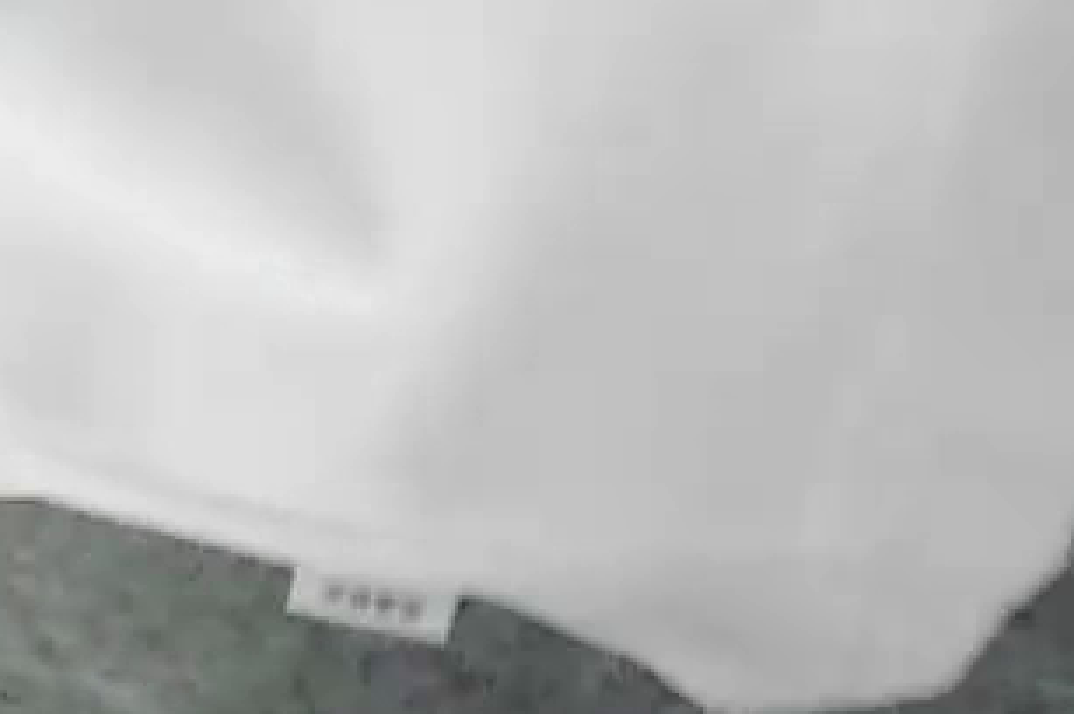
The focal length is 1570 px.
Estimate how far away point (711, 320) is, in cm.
13.2
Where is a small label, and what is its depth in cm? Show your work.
Pixel: (372, 603)
Edge pixels: (291, 591), (453, 622)
Span in pixels = √((453 − 291)² + (622 − 591)²) = 165 px
Actual span ≈ 1.8 cm
Depth = focal length × actual span ÷ span in pixels = 1570 × 1.8 ÷ 165 = 17.1 cm
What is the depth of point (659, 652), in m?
0.16
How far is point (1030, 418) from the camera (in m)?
0.13
